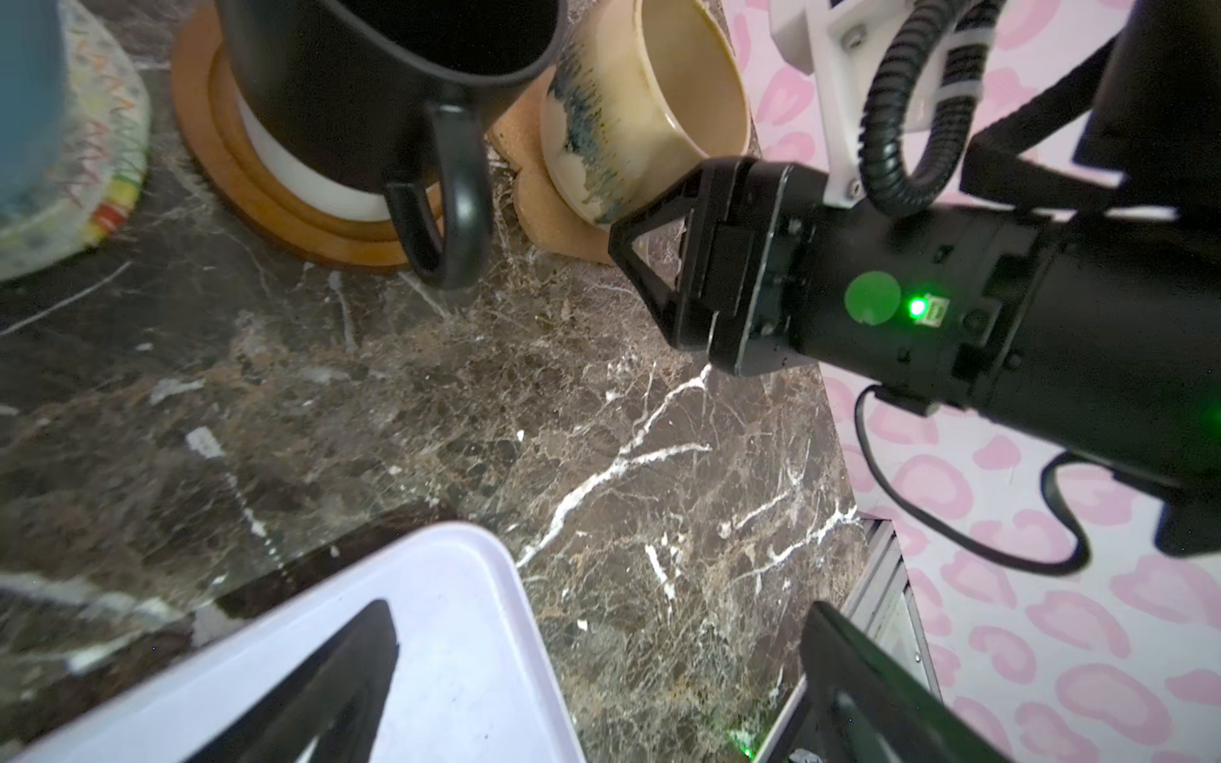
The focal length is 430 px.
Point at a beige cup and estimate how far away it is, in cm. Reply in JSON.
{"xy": [646, 107], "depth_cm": 18.1}
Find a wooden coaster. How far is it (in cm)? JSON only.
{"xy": [553, 226], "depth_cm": 24.6}
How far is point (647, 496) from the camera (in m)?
0.270
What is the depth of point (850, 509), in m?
0.446
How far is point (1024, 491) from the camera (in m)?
0.421
